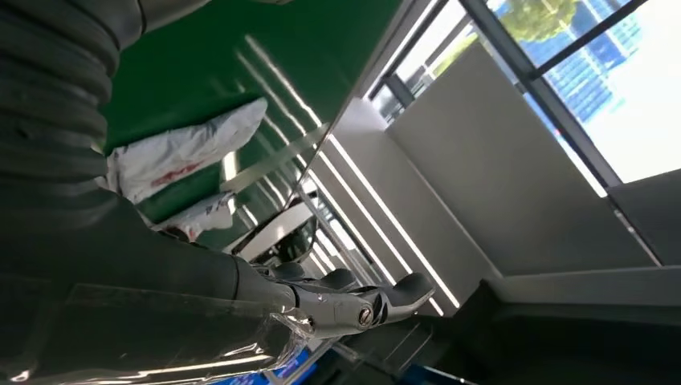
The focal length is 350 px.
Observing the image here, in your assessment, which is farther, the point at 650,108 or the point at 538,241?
the point at 538,241

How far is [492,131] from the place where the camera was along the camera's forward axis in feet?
7.241

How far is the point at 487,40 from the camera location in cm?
196.7

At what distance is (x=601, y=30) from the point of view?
1608 mm

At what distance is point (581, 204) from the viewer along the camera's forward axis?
2.033 m

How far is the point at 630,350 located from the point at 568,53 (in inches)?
67.32

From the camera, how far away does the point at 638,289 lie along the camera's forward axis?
192.7 cm

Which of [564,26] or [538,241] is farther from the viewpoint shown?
[538,241]

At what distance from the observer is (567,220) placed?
2151 millimetres

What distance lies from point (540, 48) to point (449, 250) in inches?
64.25

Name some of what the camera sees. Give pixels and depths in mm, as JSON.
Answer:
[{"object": "grey wall panel", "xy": [498, 160], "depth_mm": 2290}, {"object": "tree", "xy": [546, 16], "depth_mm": 1739}]

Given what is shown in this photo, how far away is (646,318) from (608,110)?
45.52 inches

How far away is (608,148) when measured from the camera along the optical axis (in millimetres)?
1860

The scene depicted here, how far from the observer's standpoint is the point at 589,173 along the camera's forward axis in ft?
6.357

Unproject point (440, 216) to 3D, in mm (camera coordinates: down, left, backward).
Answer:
(158, -844, -2895)

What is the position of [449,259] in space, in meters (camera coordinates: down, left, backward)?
(0.519, -0.914, -2.876)

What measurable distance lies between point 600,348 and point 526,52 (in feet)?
6.064
